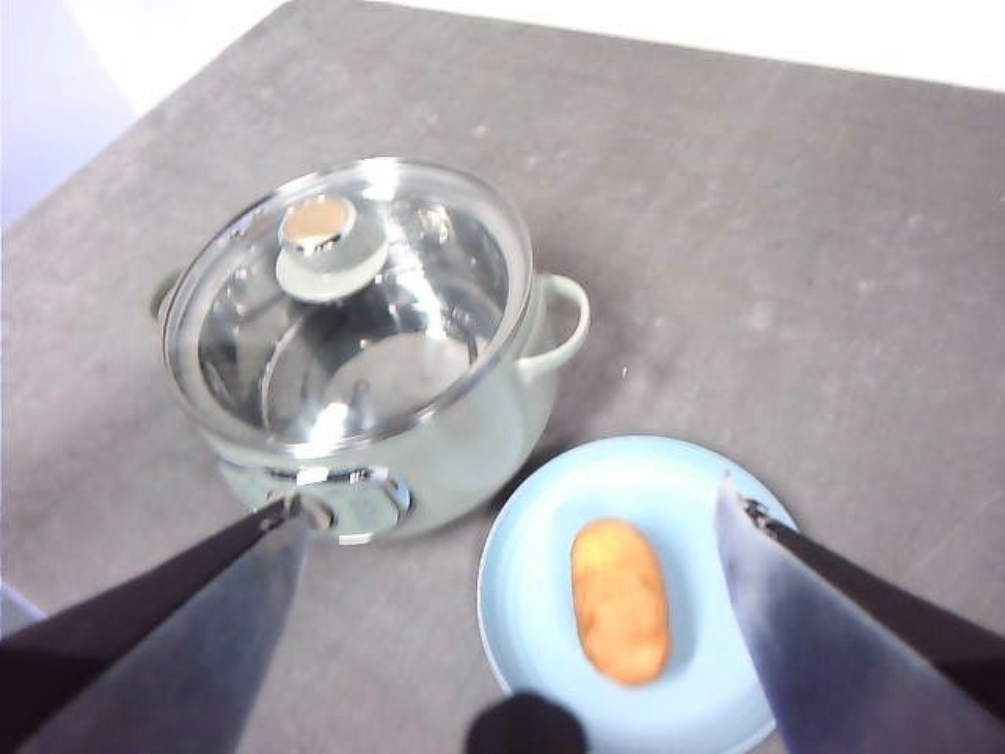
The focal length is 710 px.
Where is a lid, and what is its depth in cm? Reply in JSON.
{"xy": [347, 278], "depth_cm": 40.9}
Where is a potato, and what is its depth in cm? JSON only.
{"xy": [619, 596], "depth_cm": 38.9}
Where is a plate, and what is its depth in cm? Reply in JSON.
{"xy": [657, 483], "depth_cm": 47.7}
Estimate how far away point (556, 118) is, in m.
0.75
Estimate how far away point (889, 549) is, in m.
0.44
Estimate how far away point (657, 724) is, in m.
0.40
